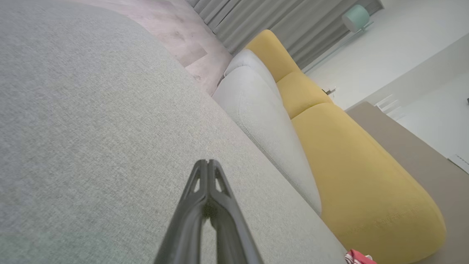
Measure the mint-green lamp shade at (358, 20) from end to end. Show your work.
Actual size ≈ 30.5 cm
Edge pixels: (348, 10), (365, 27)
Size in the image = sqrt((365 - 348)^2 + (27 - 10)^2) = 24 px
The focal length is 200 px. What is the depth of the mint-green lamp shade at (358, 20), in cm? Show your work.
Distance = focal length * actual size / size in the image = 200 * 30.5 / 24 = 254.2 cm
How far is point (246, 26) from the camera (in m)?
3.15
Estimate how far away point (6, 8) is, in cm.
18.2
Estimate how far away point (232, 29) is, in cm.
320.6
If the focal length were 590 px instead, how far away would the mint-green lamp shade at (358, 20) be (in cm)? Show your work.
Distance = focal length * actual size / size in the image = 590 * 30.5 / 24 = 749.8 cm
